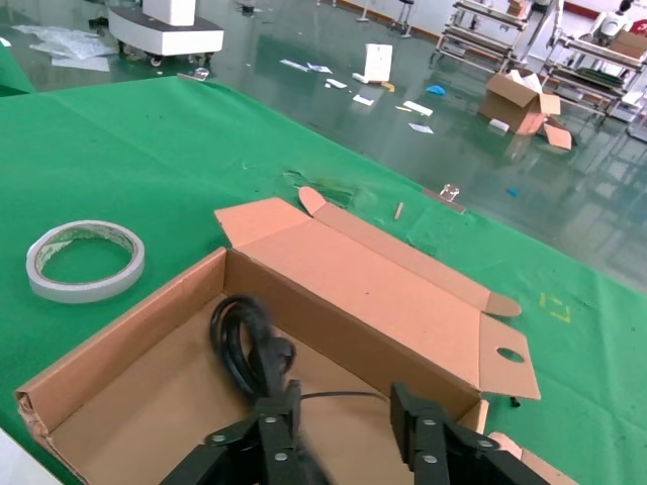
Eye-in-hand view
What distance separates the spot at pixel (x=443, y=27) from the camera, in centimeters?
It's roughly 616.8 centimeters from the lens.
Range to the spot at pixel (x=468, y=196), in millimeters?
Roughly 2624 millimeters.
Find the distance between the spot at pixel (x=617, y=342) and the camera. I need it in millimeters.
Estimated at 474 millimeters.
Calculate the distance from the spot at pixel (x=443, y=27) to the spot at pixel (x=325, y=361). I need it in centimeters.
Somewhere around 705.4 centimeters.
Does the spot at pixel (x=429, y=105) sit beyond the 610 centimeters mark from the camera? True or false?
False
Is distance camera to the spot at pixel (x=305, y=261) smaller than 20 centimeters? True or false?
False
